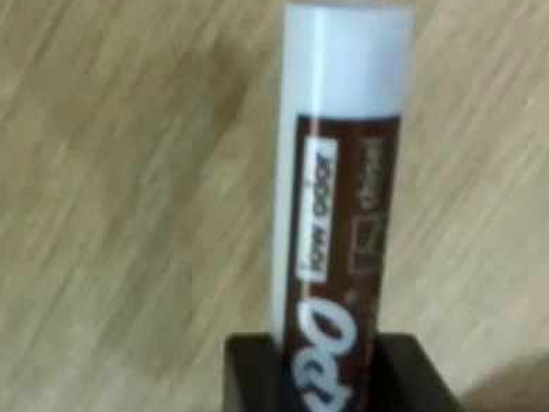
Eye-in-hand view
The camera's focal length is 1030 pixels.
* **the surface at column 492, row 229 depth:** 20.7 cm
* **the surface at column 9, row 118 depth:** 17.9 cm
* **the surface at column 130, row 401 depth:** 20.4 cm
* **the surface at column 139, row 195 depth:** 18.9 cm
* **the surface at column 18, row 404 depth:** 20.0 cm
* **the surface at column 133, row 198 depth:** 18.9 cm
